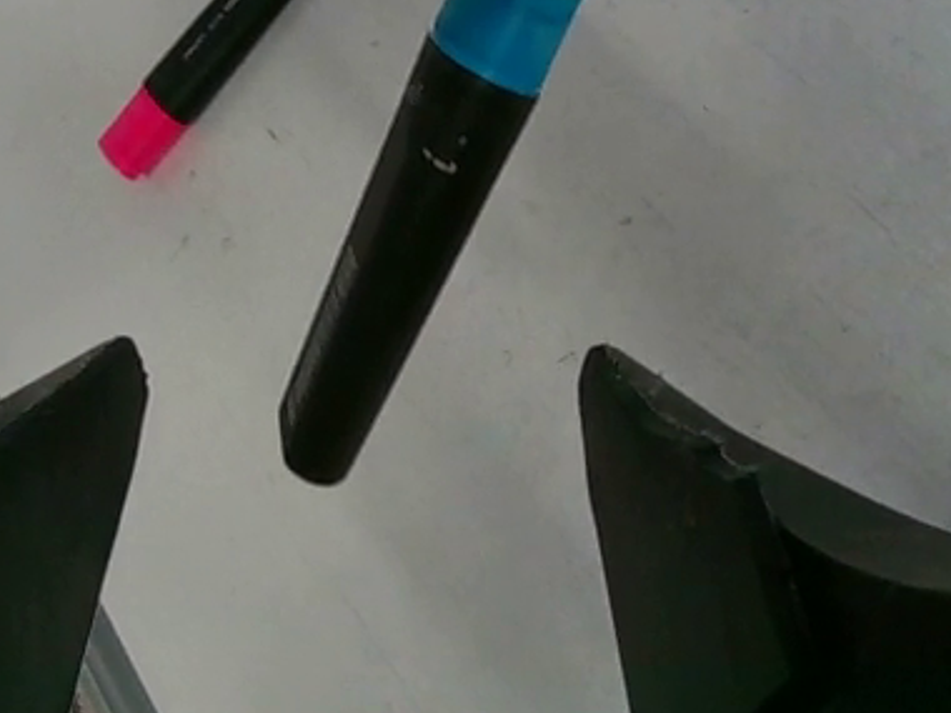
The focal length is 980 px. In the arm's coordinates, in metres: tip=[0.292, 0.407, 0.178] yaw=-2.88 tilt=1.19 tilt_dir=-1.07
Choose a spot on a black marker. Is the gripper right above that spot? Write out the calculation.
Black marker: pixel (396, 246)
Going straight down, the gripper lands at: (359, 368)
Gap right in the image: about 0.012 m
Gap up in the image: about 0.017 m
Image right, in the arm's axes = (cos(yaw), sin(yaw)) = (cos(-2.88), sin(-2.88)) = (-0.966, -0.259)
Image up, in the arm's axes = (-sin(yaw), cos(yaw)) = (0.259, -0.966)
Move = gap right * image right + gap up * image up = 0.012 * (-0.966, -0.259) + 0.017 * (0.259, -0.966) = (-0.007, -0.020) m
Target = tip + move = (0.292, 0.407) + (-0.007, -0.020) = (0.285, 0.387) m
Length of the move = sqrt((-0.007)^2 + (-0.020)^2) = 0.021 m
Lined up (within 0.02 m)? 0.021 >= 0.02, so no
